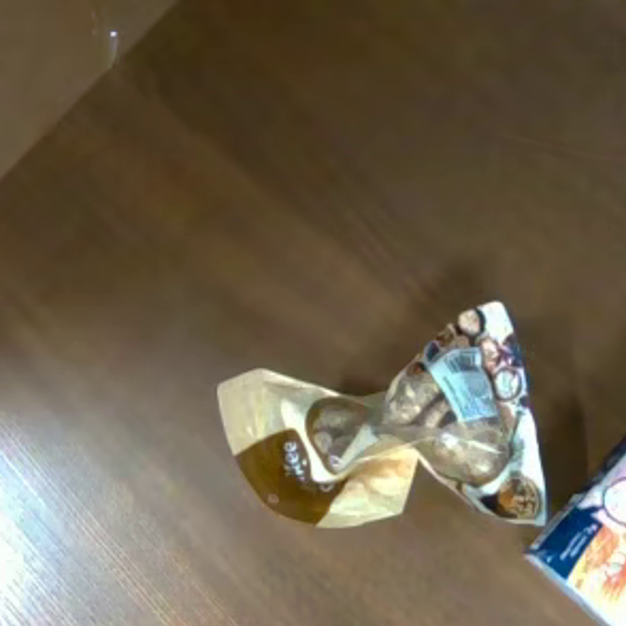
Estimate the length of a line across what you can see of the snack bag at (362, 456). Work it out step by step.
True size: about 17.9 cm
Edge pixels: (255, 488), (529, 409)
Size in pixels = sqrt((529 - 255)^2 + (488 - 409)^2) = 285 px
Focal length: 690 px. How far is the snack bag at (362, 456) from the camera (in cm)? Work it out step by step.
Depth = focal length * true size / size in pixels = 690 * 17.9 / 285 = 43.3 cm
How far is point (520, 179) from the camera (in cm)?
51.0
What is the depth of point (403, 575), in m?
0.462
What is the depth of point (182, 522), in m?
0.489
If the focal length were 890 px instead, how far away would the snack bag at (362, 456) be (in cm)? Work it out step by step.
Depth = focal length * true size / size in pixels = 890 * 17.9 / 285 = 55.9 cm
